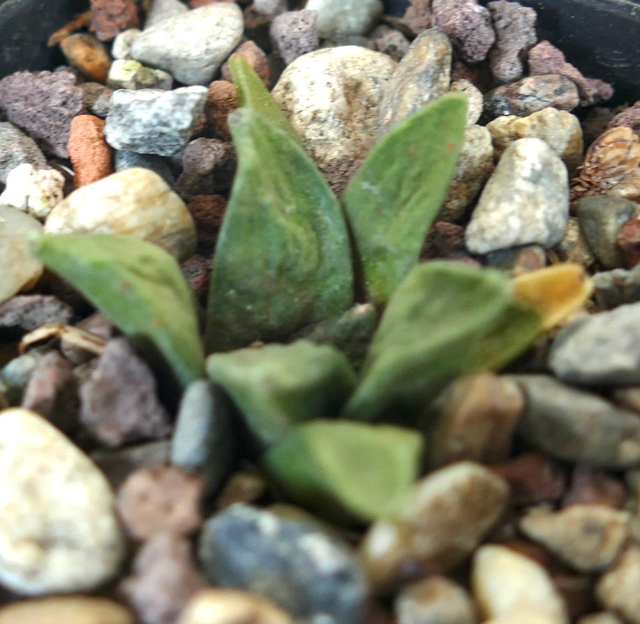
dist the gray pebble @ (203, 435) to the orange-brown rock @ (88, 150)? Tell me briefly. The distance is about 3.6 centimeters.
open gripper how much for the green leaf with spots @ (276, 242)? Tell me briefly. Around 1.0 centimeters across.
Estimate how far from the lens the brown pebble @ (160, 502) is. Tell me briefly. The depth is 6.4 centimeters.
